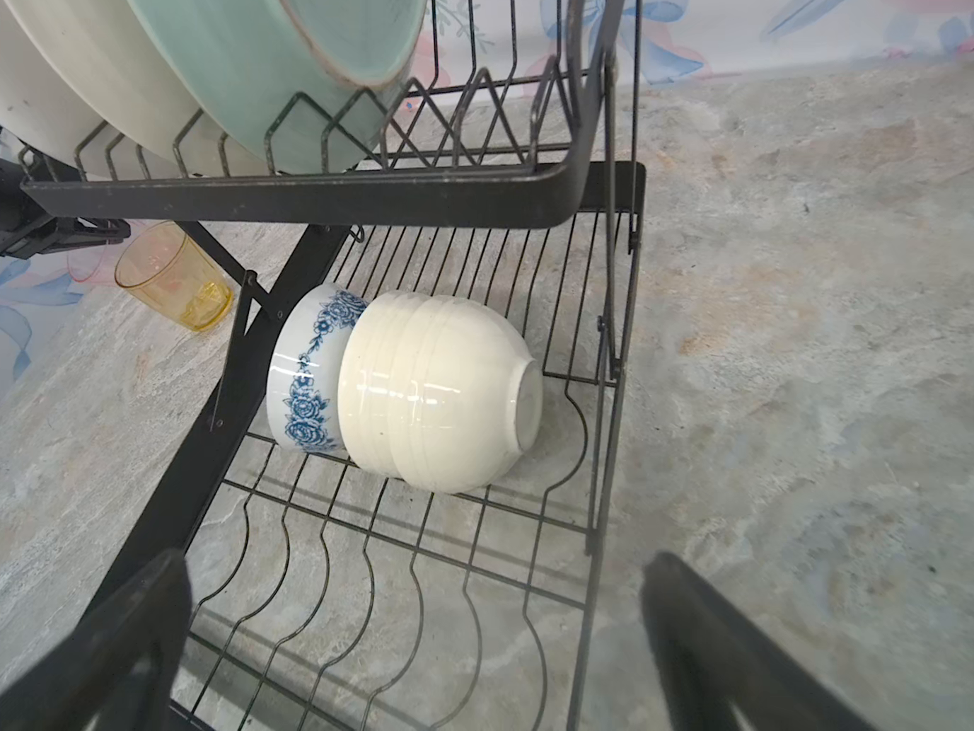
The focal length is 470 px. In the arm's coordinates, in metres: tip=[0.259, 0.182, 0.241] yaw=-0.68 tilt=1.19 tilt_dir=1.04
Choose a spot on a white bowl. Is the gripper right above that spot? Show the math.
White bowl: pixel (314, 337)
Spot straight below the gripper: (549, 673)
Error right in the image ≈ -0.102 m
Error up in the image ≈ 0.157 m
Image right, in the arm's axes = (cos(yaw), sin(yaw)) = (cos(-0.68), sin(-0.68)) = (0.778, -0.629)
Image up, in the arm's axes = (-sin(yaw), cos(yaw)) = (0.629, 0.778)
Move = error right * image right + error up * image up = -0.102 * (0.778, -0.629) + 0.157 * (0.629, 0.778) = (0.019, 0.186) m
Goal = tip + move = (0.259, 0.182) + (0.019, 0.186) = (0.278, 0.368) m
Length of the move = sqrt(0.019^2 + 0.186^2) = 0.187 m
Lined up (within 0.02 m)? 0.187 >= 0.02, so no
